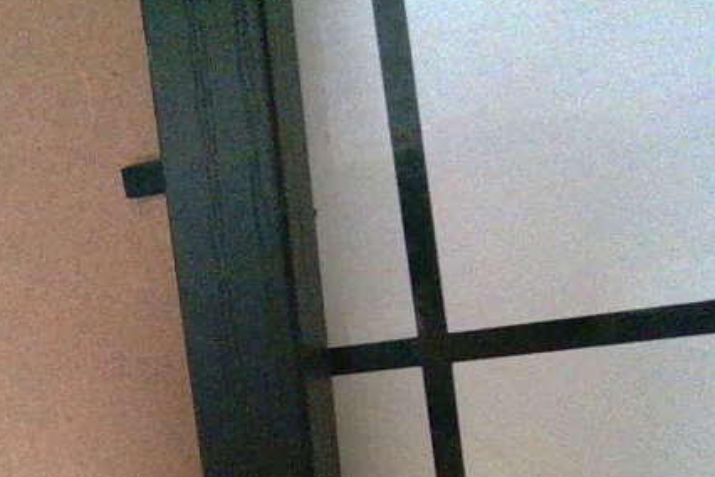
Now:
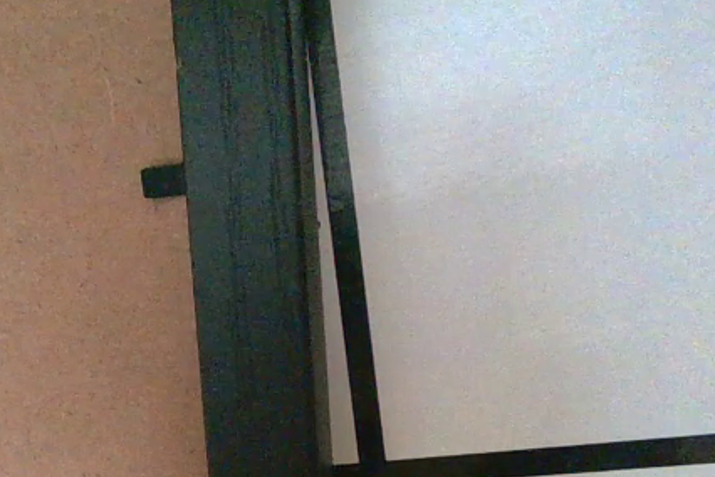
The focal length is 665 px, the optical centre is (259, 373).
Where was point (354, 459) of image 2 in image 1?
[412, 333]
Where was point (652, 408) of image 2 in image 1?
out of view
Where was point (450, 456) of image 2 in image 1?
[526, 324]
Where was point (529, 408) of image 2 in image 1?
[624, 262]
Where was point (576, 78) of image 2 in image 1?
out of view
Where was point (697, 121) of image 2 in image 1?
out of view
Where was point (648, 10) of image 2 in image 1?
out of view
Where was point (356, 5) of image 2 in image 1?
out of view
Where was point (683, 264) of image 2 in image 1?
out of view
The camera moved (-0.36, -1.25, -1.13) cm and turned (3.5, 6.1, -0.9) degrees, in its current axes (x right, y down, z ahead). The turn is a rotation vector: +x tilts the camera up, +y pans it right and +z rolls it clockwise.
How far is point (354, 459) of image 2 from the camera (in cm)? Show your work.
Match in image 1: (412, 333)
Lens distortion: small
With the camera's turn undone = (412, 333) rotated by (-3.5, -6.1, 0.9) degrees = (339, 376)
Shift in y = 376 − 459 = -83 px
Pixels from centre = 376 − 373 = 3 px
Depth = (focal length × move down − pixels from centre × move ahead) / shift = (665 × (-1.25) − 3 × (-1.13)) / (-83) = (-831.25 − (-3.39)) / (-83) = -827.86 / (-83) = 10.0 cm
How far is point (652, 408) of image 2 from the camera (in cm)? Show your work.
Match in image 1: out of view, so can't triangulate
Depth by eye ≈ 9.0 cm
